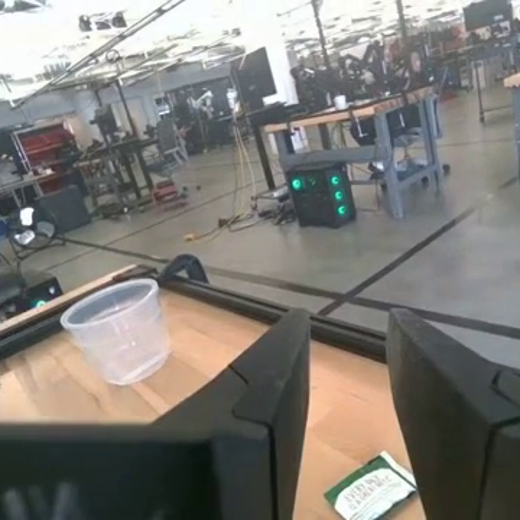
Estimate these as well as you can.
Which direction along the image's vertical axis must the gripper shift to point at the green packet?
Down
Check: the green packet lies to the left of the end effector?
No
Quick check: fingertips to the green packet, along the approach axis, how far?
About 0.131 meters
